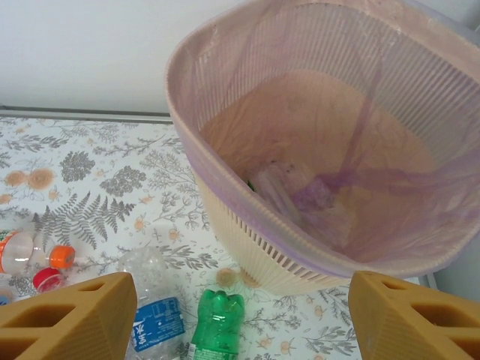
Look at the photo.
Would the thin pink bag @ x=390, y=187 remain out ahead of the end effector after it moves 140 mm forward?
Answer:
Yep
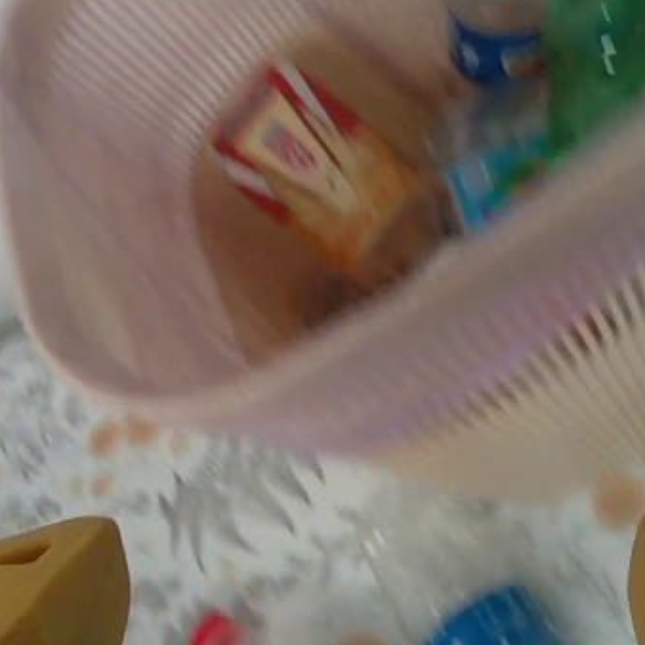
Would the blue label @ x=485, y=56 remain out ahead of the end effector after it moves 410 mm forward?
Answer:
Nope
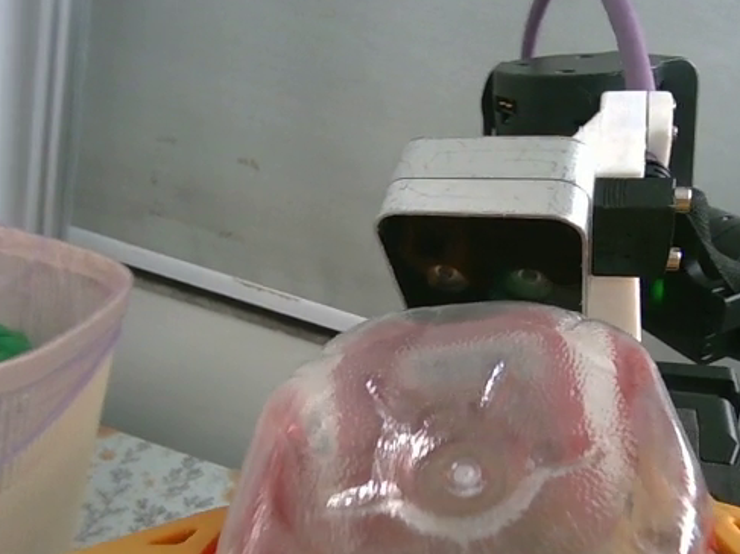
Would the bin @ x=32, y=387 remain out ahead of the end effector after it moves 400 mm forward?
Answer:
Nope
